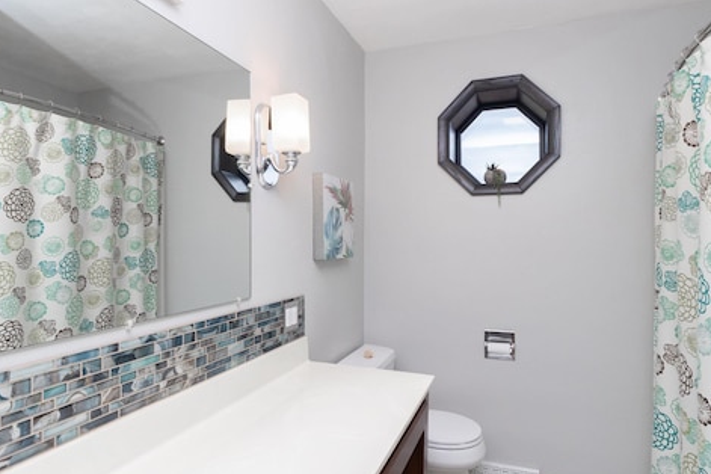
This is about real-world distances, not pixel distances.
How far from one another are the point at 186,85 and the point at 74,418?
2.91 feet

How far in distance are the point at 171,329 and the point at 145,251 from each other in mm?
216

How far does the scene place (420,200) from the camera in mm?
2499

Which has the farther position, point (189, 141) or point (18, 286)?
point (189, 141)

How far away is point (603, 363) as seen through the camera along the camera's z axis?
7.06ft

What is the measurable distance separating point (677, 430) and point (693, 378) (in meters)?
0.33

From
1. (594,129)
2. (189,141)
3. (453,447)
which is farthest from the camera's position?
(594,129)

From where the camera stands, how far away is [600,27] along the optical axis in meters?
2.25

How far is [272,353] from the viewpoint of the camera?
1517 millimetres

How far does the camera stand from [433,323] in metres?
2.44

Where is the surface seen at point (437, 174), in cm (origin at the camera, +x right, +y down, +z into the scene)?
(45, -34, 247)

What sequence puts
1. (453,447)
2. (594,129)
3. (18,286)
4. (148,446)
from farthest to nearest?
(594,129)
(453,447)
(148,446)
(18,286)

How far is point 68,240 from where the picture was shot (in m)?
0.91

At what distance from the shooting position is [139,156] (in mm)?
1099

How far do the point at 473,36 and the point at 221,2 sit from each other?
153 cm

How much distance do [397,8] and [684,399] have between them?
6.83 ft

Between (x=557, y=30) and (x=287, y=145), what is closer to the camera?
(x=287, y=145)

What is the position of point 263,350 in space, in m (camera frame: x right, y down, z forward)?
(-0.32, 0.40, 1.49)

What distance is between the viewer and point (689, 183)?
1.66 metres

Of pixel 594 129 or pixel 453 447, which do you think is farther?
pixel 594 129

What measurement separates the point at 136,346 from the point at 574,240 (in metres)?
2.05

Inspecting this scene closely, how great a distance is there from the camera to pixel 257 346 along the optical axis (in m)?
1.46

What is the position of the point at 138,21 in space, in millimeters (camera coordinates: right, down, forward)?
(-532, -521, 1101)
